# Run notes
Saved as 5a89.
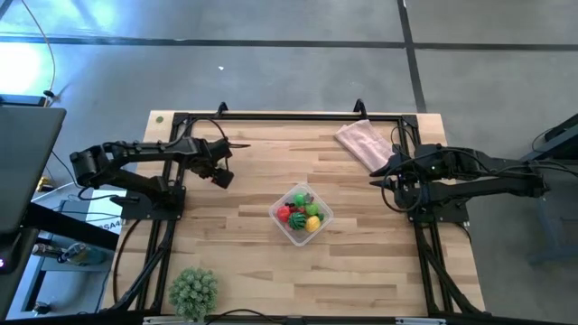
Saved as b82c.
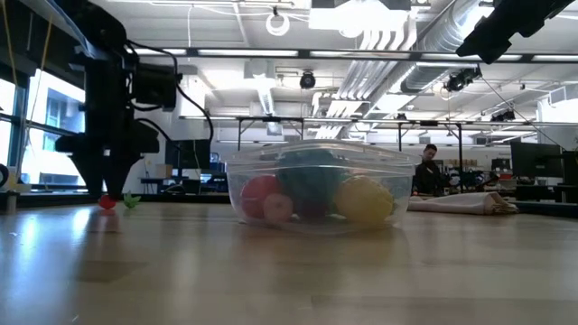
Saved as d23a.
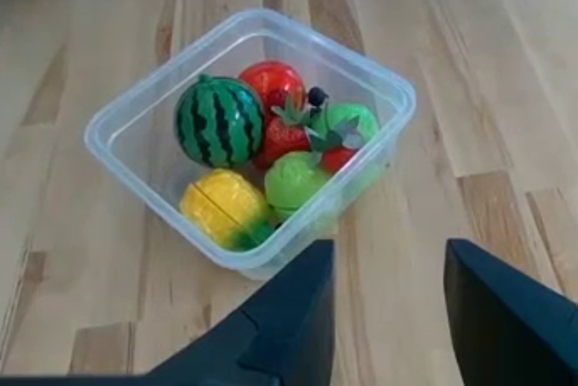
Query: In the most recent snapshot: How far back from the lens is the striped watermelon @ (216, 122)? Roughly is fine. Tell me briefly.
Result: Approximately 37 cm.
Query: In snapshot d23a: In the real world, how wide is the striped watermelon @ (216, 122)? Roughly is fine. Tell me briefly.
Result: It's about 6 cm across.
